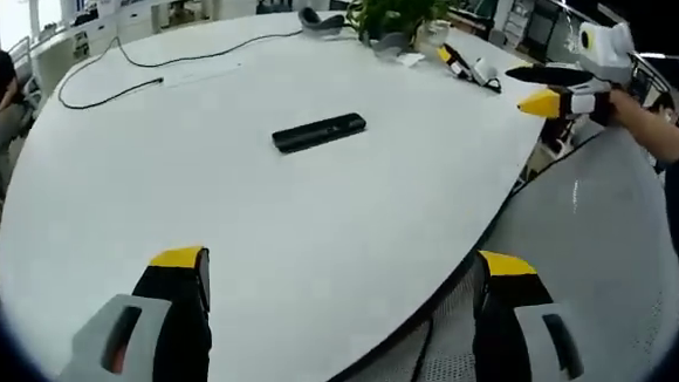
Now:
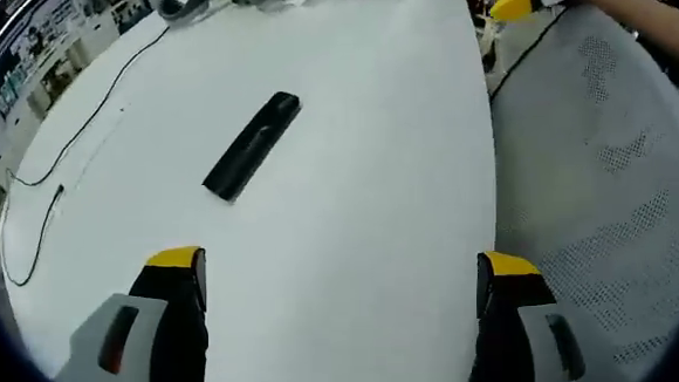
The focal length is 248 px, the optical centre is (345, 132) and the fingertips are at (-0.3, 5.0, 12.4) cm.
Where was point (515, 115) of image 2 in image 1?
[522, 217]
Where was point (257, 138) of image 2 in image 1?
[324, 130]
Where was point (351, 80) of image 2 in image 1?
[411, 131]
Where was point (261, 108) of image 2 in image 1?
[338, 116]
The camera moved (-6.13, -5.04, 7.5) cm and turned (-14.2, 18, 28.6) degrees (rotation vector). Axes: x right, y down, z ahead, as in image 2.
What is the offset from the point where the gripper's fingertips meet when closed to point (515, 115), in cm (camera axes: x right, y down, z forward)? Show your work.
Match in image 1: (522, 217)
Lens distortion: too large to triangulate
Estimated depth ~ 25.5 cm
Right of the camera ~ 21.2 cm
Down from the camera ~ -2.1 cm
From the fingertips = (right, down, depth) - fingertips = (21.2, -2.1, 25.5) - (-0.3, 5.0, 12.4) = (21.5, -7.1, 13.1) cm
Would the fingertips close on that exact spot? no
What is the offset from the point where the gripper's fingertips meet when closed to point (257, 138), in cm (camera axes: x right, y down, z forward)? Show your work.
Match in image 1: (324, 130)
Lens distortion: small
Without the rotation = (324, 130) rotated by (14.2, -18, -28.6) degrees = (227, 99)
Shift in y = 99 - 138 = -39 px
Pixels from centre = 99 - 132 = -33 px
Depth = (focal length * move down - pixels from centre * move ahead) / shift = (248 * (-5.04) - (-33) * 7.5) / (-39) = (-1249.92 - (-247.5)) / (-39) = -1002.42 / (-39) = 25.7 cm
Right of the camera ~ -9.5 cm
Down from the camera ~ 0.6 cm
From the fingertips = (right, down, depth) - fingertips = (-9.5, 0.6, 25.7) - (-0.3, 5.0, 12.4) = (-9.2, -4.4, 13.3) cm
Would the fingertips close on that exact spot? no
